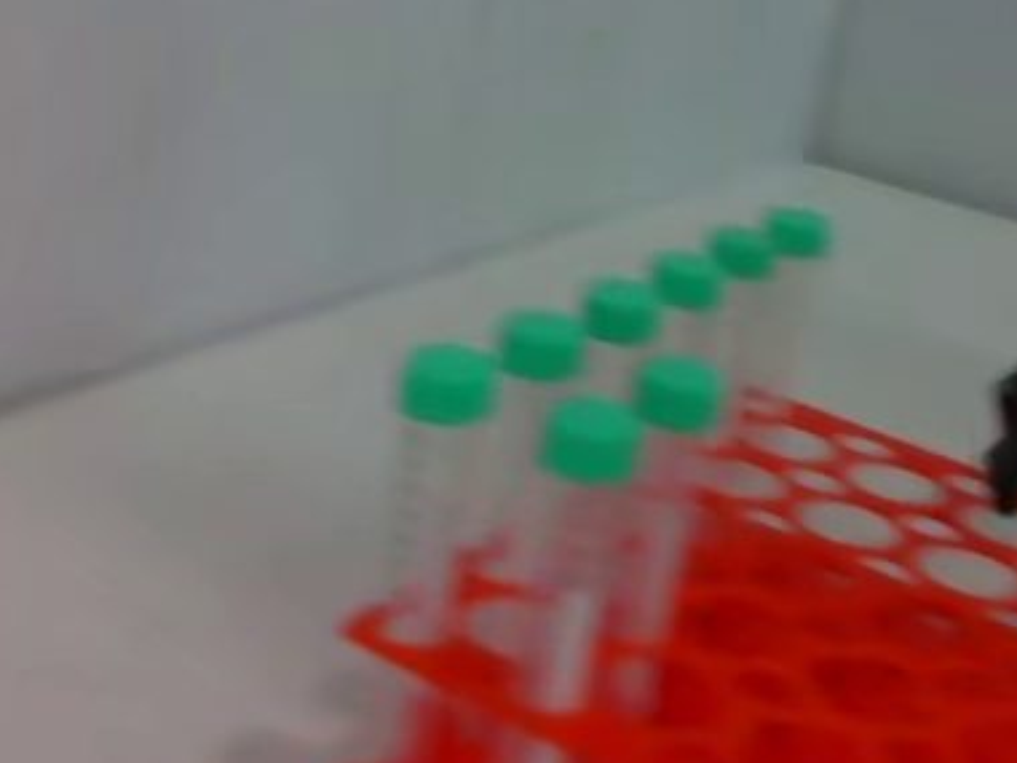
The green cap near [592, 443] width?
1.9 cm
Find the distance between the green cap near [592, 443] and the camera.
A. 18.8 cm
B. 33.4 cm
B
